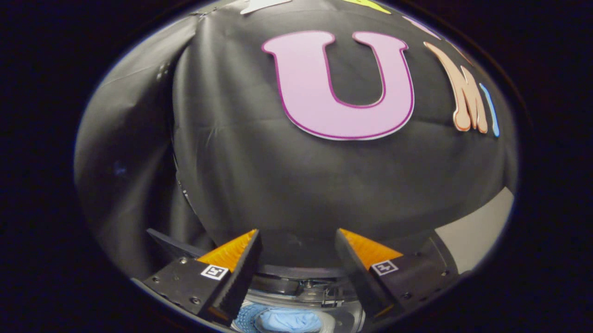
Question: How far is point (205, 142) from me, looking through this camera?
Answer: About 0.29 m

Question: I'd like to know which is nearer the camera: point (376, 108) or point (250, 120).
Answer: Point (376, 108)

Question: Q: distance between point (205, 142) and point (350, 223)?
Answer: About 0.38 m

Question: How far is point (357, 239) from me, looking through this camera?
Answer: About 0.12 m

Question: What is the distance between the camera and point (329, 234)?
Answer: About 0.30 m

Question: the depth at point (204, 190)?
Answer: About 0.33 m

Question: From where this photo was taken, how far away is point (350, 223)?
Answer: About 0.29 m

